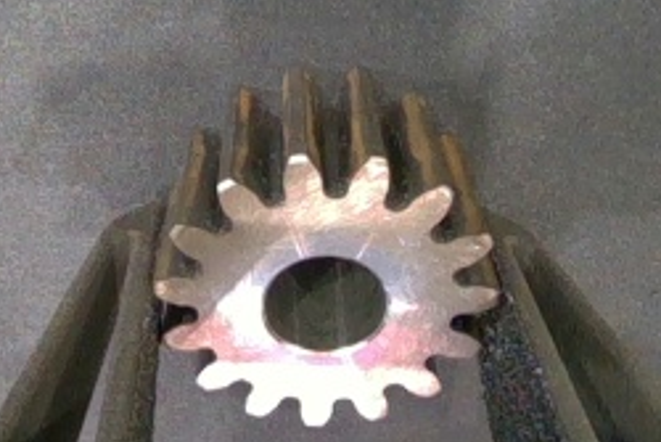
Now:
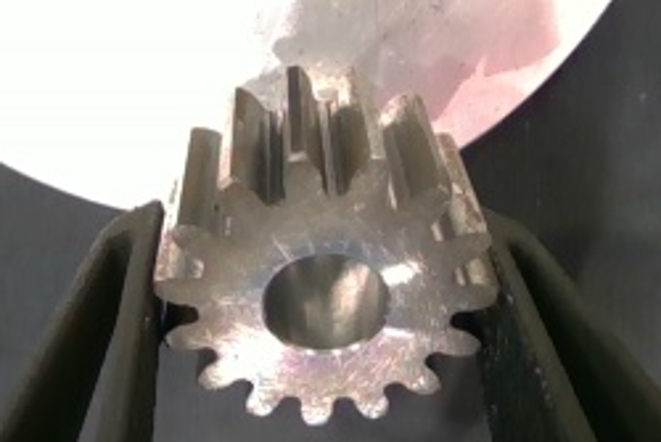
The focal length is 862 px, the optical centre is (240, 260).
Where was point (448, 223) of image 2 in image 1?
moved
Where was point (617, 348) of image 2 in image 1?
on the gripper
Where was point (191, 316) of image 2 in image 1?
on the gripper
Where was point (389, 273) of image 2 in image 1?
moved
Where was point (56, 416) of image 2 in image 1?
on the gripper
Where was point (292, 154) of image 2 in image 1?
moved
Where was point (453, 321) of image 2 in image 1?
on the gripper
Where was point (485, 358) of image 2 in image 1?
on the gripper
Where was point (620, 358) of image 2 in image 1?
on the gripper
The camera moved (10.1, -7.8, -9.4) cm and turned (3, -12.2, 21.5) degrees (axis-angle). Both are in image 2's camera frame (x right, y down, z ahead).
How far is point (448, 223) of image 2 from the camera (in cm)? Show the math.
Match in image 1: it moved, so can't triangulate
Depth ≈ 10.1 cm
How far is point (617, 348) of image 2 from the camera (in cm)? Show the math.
Match in image 1: it moves with the camera, so can't triangulate
Depth ≈ 9.4 cm
